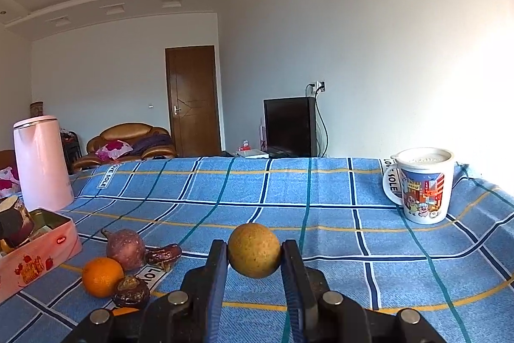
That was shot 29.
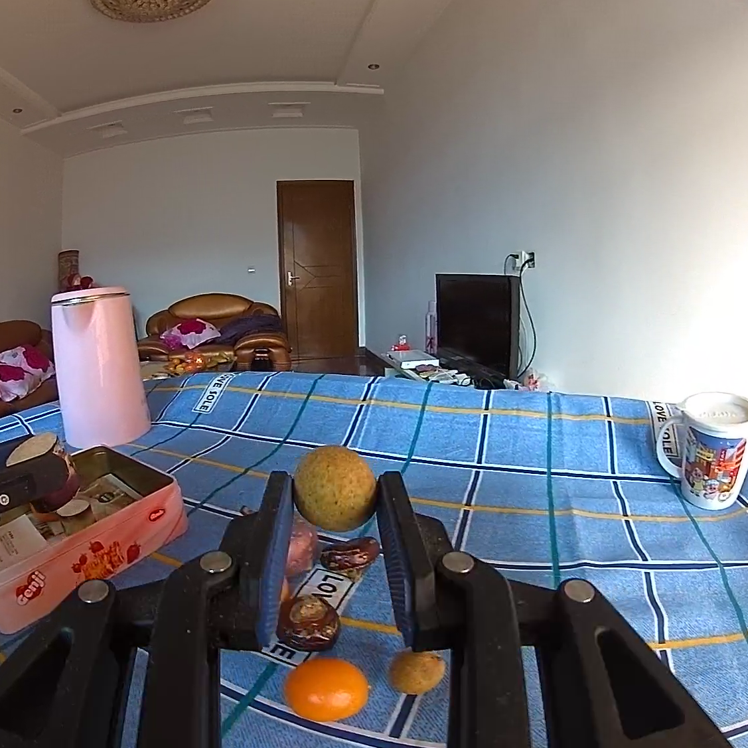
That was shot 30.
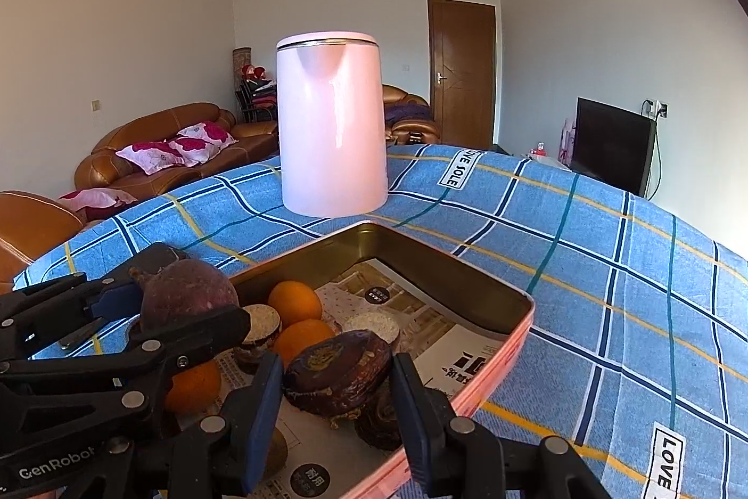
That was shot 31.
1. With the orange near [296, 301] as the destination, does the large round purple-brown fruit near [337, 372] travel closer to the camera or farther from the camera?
farther
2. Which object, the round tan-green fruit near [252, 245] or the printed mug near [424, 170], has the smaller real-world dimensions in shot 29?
the round tan-green fruit
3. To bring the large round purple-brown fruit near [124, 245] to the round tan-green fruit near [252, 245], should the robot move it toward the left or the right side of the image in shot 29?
right
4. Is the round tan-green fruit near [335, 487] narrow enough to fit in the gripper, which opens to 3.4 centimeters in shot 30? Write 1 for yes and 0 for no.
1
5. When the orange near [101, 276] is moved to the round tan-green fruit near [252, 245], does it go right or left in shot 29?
right
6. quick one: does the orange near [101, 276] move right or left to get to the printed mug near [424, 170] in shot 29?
right
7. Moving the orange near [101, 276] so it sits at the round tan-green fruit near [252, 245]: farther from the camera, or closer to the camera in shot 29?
closer
